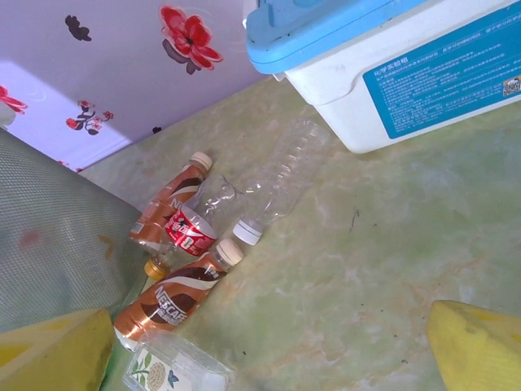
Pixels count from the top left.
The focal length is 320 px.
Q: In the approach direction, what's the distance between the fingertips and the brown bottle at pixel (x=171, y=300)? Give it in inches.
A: Around 8in forward.
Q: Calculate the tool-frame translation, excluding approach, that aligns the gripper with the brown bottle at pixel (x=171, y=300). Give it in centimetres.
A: It's 10cm to the left and 18cm down.
